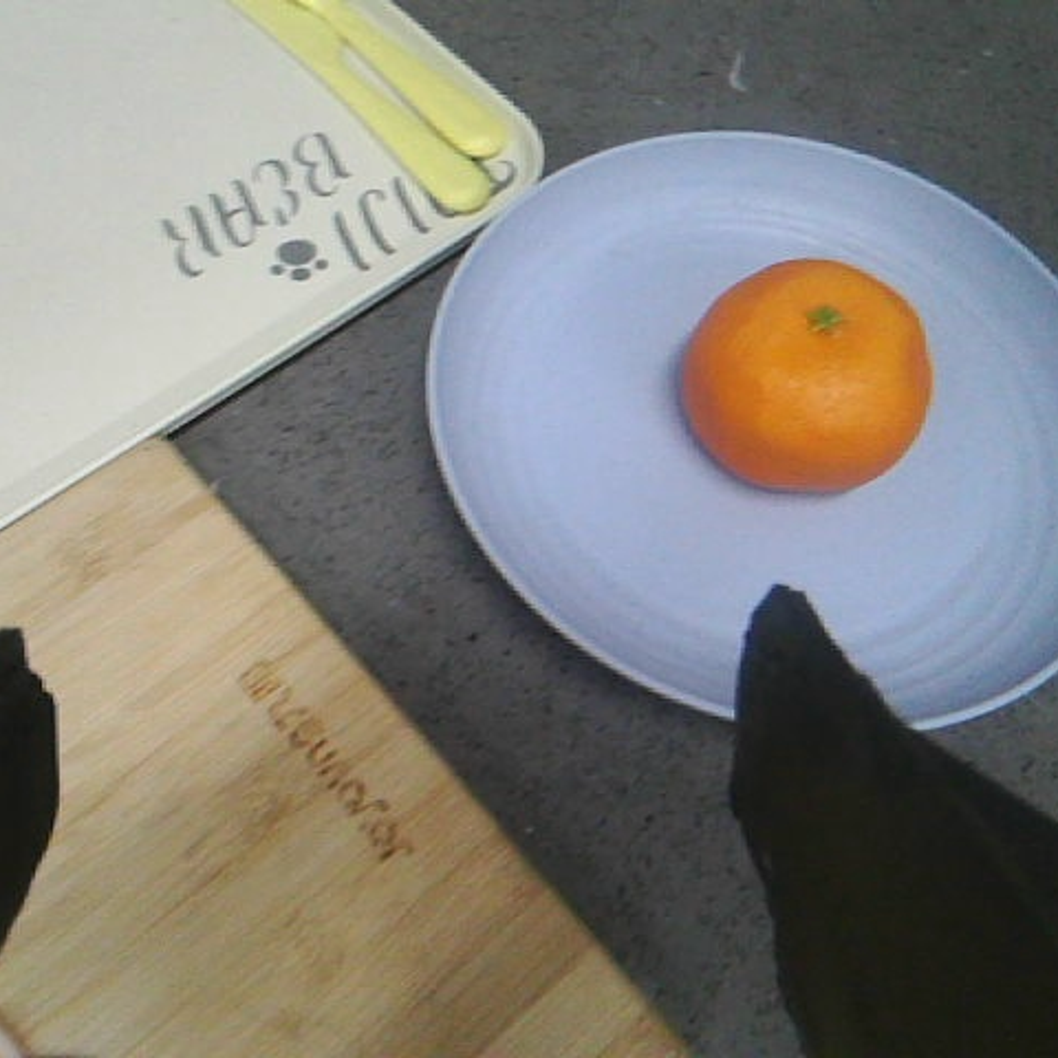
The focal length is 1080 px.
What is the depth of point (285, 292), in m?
0.401
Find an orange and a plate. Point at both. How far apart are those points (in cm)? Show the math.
Orange: pixel (807, 373), depth ≈ 31.6 cm
Plate: pixel (964, 571), depth ≈ 34.1 cm
Difference in the image plane ≈ 8.3 cm
Depth difference = 34.1 − 31.6 = 2.5 cm
Straight-line distance = √(difference in the image plane² + depth difference²) = √(8.3² + 2.5²) = 8.7 cm
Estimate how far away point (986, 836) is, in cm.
7.3
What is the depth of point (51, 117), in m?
0.443
